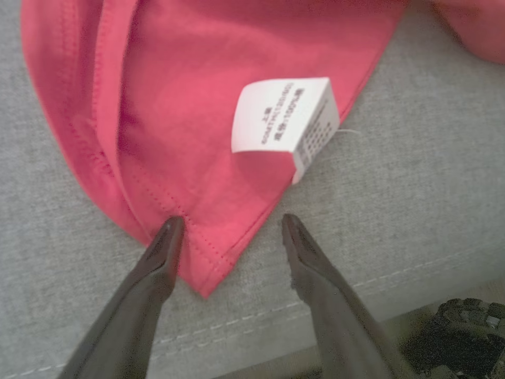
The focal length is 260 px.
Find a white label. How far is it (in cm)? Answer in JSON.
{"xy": [286, 116], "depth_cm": 7.6}
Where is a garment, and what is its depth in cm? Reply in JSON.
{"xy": [143, 66], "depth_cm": 9.2}
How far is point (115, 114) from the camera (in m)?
0.087
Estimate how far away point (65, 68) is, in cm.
8.7
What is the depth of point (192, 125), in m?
0.094
